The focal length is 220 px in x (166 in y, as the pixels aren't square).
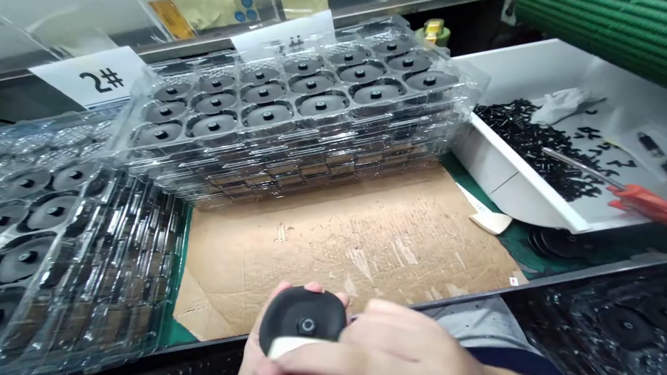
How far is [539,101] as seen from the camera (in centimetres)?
51.1

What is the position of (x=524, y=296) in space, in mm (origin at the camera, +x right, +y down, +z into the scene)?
(386, 291, 423)

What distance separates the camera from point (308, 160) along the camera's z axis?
34.8 cm

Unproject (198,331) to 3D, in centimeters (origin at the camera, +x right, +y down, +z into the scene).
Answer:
(-18.4, 25.9, 27.6)

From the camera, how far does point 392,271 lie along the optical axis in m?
0.32

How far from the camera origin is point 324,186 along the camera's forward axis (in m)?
0.42

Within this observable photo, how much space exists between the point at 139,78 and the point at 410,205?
1.817 ft

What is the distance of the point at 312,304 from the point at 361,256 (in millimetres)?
190

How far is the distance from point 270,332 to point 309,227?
0.24 m

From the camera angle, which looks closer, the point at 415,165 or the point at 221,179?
the point at 221,179

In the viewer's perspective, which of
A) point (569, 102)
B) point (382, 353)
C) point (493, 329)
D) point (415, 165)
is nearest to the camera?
point (382, 353)

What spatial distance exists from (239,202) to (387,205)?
27.9cm

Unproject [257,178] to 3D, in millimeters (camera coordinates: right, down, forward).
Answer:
(-125, -20, 366)

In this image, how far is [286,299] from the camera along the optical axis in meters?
0.15

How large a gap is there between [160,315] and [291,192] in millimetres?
312

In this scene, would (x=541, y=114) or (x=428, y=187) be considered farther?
(x=541, y=114)

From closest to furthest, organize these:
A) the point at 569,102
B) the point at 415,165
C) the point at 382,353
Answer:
the point at 382,353 < the point at 415,165 < the point at 569,102

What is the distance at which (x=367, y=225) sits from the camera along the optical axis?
369 mm

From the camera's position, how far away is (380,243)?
347 millimetres

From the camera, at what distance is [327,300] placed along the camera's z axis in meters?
0.16

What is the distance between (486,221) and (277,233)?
0.34 meters

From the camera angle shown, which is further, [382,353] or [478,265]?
[478,265]

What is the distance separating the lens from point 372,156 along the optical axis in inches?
14.57
